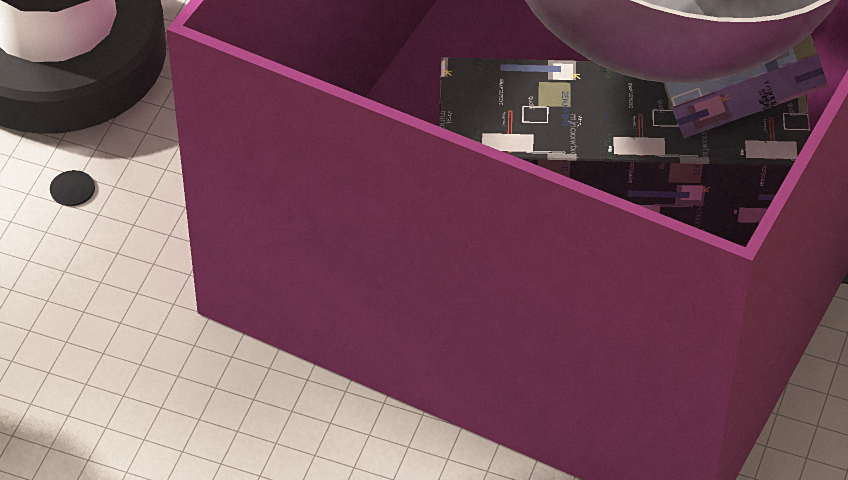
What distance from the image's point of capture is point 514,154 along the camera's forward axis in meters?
1.330

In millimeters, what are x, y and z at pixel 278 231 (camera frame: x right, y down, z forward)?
(-73, -4, 1256)

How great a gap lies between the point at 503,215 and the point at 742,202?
0.237 meters

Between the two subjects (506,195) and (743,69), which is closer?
(506,195)

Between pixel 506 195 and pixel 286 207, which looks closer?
pixel 506 195

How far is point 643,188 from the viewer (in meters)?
1.344

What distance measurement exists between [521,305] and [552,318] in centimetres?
1.7

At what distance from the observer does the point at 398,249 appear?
1.217m

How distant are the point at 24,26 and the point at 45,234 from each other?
118 millimetres

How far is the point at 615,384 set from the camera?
1209 millimetres

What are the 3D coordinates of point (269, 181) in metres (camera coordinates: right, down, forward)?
(-0.076, -0.029, 1.229)

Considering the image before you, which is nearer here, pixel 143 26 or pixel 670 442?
pixel 670 442

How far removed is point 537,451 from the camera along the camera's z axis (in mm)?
1285

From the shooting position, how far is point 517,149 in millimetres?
1332

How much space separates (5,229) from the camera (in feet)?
4.557

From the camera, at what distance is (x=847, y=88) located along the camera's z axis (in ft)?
3.798

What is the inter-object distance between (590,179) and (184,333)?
233 mm
